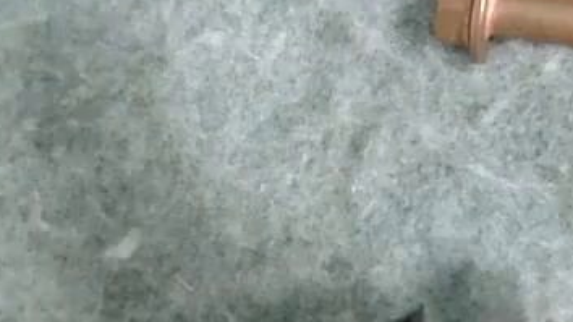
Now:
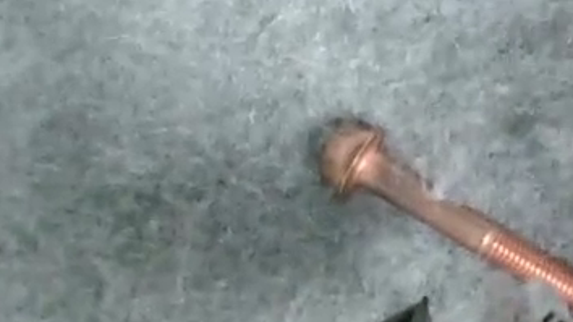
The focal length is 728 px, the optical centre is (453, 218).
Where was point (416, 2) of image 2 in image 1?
out of view
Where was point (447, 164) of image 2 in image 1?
out of view
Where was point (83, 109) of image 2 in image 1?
out of view
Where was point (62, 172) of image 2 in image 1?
out of view
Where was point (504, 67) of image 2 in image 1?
out of view
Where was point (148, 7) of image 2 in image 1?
out of view
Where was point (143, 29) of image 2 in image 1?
out of view
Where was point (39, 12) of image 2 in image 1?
out of view
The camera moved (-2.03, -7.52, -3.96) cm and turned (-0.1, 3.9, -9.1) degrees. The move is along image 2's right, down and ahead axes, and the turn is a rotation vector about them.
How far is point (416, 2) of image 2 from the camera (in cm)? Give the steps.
Match in image 1: out of view, so can't triangulate
Depth by eye ≈ 19.2 cm
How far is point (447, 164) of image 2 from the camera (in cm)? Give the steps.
Match in image 1: out of view, so can't triangulate
Depth by eye ≈ 18.7 cm
